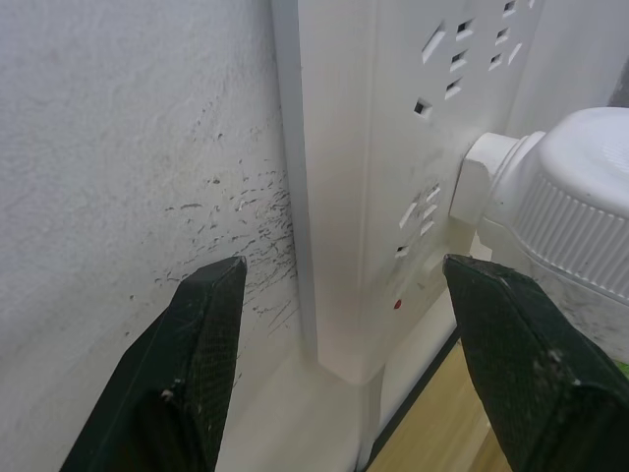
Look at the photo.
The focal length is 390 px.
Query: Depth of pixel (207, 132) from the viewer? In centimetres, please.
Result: roughly 8.5 centimetres
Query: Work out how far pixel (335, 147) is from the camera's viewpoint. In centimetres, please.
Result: roughly 8.8 centimetres
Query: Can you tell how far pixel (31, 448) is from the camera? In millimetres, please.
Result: roughly 87 millimetres
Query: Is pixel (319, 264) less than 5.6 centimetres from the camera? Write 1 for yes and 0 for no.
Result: 0
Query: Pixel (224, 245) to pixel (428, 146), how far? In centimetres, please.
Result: roughly 6.0 centimetres
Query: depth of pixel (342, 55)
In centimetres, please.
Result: roughly 7.5 centimetres
